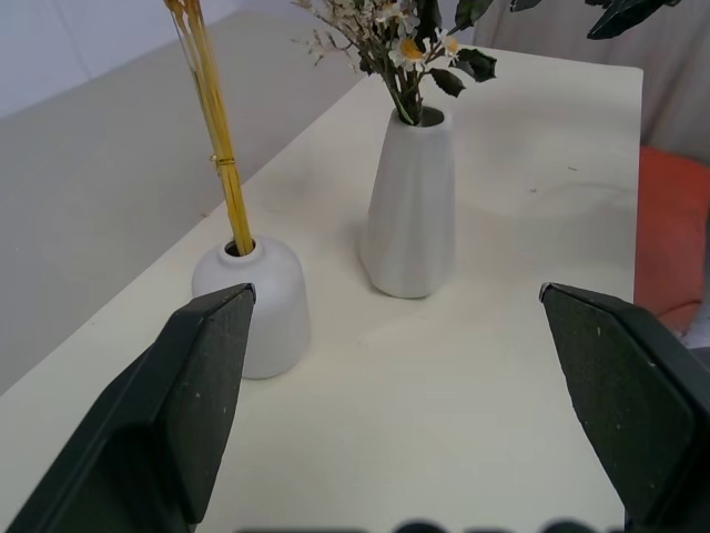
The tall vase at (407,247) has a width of 5.9 cm.
